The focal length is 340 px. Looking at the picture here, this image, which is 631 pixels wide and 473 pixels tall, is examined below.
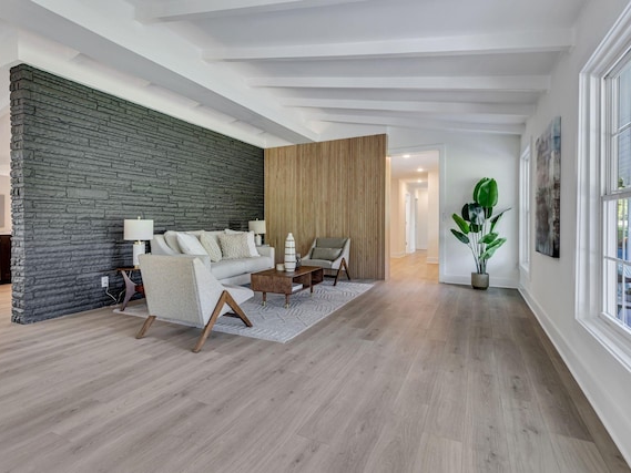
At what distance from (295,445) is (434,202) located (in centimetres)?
933

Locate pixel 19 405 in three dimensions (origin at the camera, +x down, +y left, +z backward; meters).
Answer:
(0.99, 1.73, -1.96)

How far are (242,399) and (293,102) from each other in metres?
4.38

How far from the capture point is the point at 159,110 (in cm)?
500

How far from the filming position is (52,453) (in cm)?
156

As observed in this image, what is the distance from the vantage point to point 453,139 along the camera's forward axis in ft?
19.5

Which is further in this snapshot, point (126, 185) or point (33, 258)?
point (126, 185)

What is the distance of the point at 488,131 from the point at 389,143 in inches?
69.0

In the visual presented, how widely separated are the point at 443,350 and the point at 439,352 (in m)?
0.07

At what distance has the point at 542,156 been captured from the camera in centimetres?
349

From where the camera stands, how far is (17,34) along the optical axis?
11.2 feet

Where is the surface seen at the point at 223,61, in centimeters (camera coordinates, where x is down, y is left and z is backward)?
(-197, 104, -380)

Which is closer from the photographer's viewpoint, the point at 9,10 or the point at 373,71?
the point at 9,10

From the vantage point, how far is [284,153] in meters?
7.18

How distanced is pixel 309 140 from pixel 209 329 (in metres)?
4.62

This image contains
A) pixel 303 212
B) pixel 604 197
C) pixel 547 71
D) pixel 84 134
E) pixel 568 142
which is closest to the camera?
pixel 604 197

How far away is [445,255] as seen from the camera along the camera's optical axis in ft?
20.0

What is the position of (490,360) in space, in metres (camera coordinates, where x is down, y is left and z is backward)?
(0.96, -1.36, -2.65)

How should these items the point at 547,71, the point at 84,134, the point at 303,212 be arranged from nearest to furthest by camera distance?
the point at 547,71 → the point at 84,134 → the point at 303,212

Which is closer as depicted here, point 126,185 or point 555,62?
point 555,62

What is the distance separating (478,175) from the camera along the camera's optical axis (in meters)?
5.78

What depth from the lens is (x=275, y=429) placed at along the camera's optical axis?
1.76 meters

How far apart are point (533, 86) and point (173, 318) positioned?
409cm
